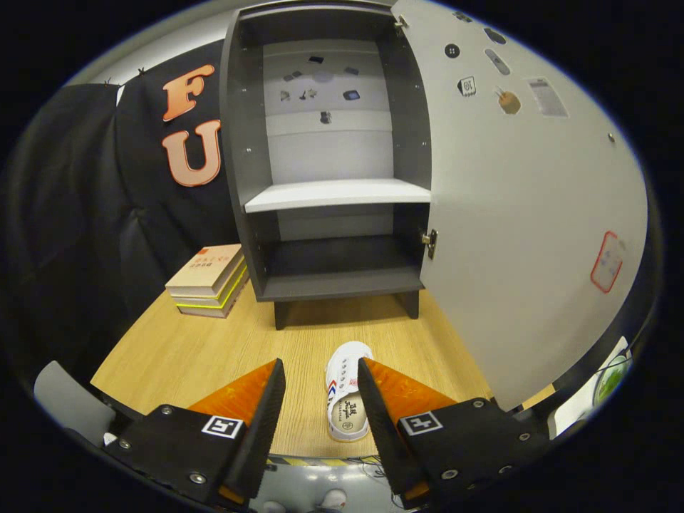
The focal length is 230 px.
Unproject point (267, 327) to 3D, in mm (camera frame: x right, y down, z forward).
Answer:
(-169, 186, 493)

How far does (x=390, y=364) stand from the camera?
0.393m

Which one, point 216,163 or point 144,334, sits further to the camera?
point 216,163

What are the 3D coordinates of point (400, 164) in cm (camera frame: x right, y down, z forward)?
(15.6, -27.1, 55.1)

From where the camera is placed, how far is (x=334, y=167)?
1.983 feet

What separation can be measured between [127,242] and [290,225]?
76.1 centimetres

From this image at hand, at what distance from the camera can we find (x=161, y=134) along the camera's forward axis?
1.964 ft

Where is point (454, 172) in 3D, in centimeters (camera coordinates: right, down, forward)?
(16.7, -14.0, 29.3)

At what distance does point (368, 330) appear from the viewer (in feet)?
1.588

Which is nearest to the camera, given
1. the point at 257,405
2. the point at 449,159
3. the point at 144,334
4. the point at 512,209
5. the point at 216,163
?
the point at 257,405

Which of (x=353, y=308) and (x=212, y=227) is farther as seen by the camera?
(x=212, y=227)

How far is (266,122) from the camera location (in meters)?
0.521

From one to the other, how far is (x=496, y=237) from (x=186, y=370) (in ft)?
1.942

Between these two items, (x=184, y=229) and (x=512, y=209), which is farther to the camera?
(x=184, y=229)

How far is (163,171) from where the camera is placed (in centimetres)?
67.8

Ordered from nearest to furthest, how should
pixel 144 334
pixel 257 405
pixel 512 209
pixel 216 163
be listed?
pixel 257 405 → pixel 512 209 → pixel 144 334 → pixel 216 163

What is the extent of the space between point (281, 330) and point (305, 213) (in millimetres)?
380

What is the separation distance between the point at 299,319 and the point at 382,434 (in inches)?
18.60

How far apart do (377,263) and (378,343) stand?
0.208 m

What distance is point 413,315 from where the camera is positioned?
1.655 ft

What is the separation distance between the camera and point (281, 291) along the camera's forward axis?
1.424ft

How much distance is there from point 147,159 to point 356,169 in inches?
33.85

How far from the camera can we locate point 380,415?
0.264ft
